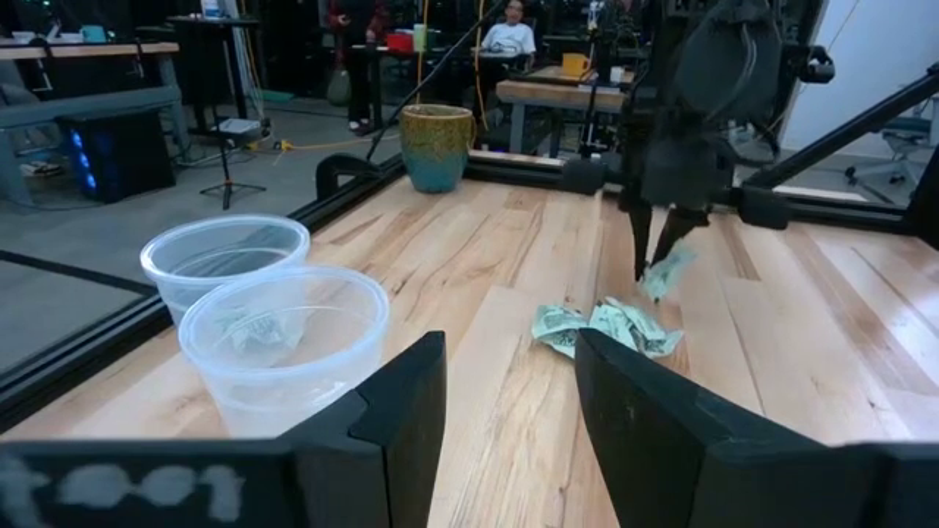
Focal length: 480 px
Relative to the end effector, the cups falls on the left.
To be level with the cups, the gripper must still advance 24 cm.
